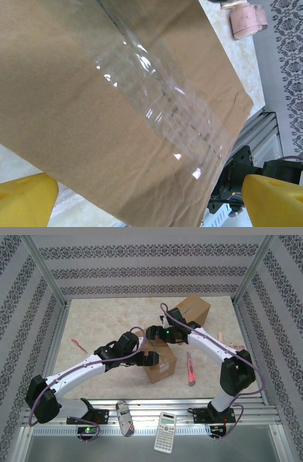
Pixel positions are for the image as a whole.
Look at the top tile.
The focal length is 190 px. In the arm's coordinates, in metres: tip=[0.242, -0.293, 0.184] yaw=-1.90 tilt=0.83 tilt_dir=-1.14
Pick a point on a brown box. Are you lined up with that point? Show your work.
Brown box: at (109, 94)
Where the gripper would land if lowered straight down: (147, 181)
Gap right in the picture ≈ -0.022 m
Gap up in the picture ≈ 0.042 m
Picture right, in the arm's axes = (cos(yaw), sin(yaw)) = (cos(-1.90), sin(-1.90)) = (-0.323, -0.946)
Picture up, in the arm's axes = (-sin(yaw), cos(yaw)) = (0.946, -0.323)
Move = gap right * picture right + gap up * picture up = -0.022 * (-0.323, -0.946) + 0.042 * (0.946, -0.323) = (0.047, 0.007) m
Target = tip + move = (0.242, -0.293) + (0.047, 0.007) = (0.289, -0.286) m
Distance to move = sqrt(0.047^2 + 0.007^2) = 0.048 m
Lined up (within 0.02 m)? 0.048 >= 0.02, so no
